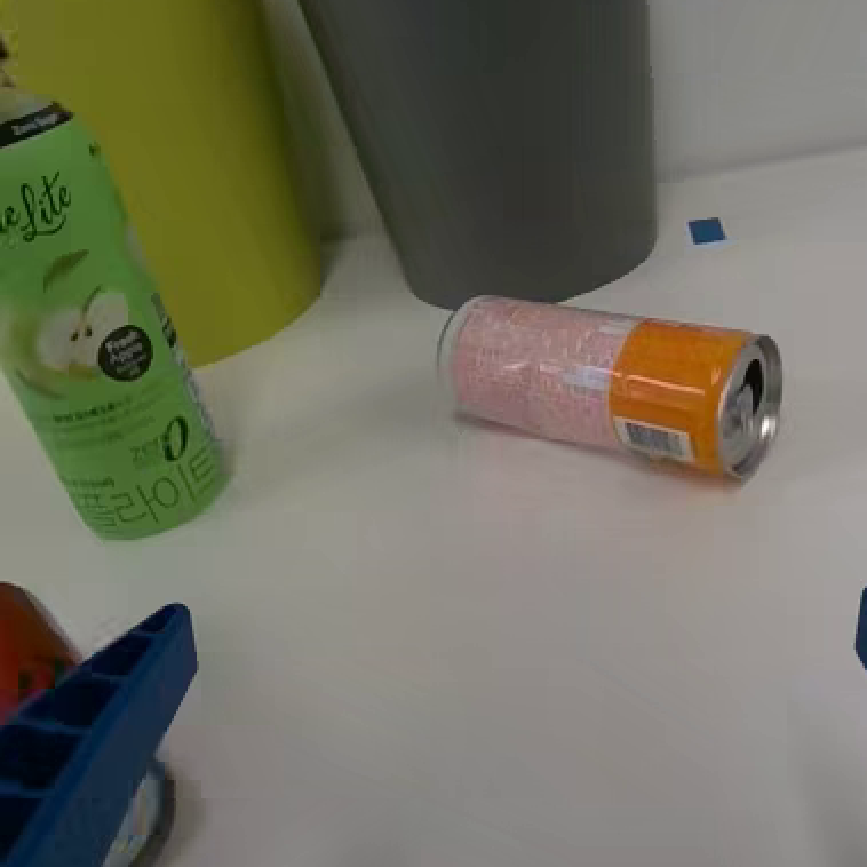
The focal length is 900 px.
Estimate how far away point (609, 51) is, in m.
0.45
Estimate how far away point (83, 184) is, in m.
0.32
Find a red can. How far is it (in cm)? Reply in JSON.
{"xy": [26, 648], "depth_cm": 26.2}
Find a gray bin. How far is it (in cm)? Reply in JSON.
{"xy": [479, 60], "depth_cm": 42.0}
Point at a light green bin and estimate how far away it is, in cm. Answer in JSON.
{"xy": [145, 129], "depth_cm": 43.8}
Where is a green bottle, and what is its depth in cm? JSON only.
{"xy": [99, 348], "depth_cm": 33.2}
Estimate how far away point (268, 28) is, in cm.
50.7
